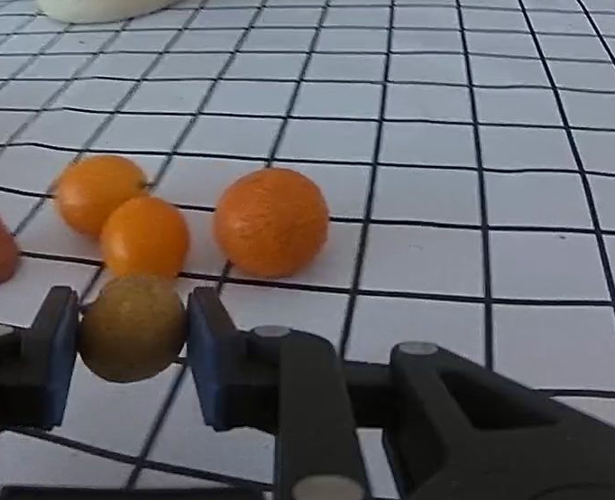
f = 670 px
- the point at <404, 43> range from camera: 39.4 cm
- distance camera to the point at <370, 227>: 26.0 cm
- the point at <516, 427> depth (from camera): 8.2 cm
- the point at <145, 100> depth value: 35.1 cm
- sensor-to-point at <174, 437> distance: 18.6 cm
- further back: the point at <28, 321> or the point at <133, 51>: the point at <133, 51>
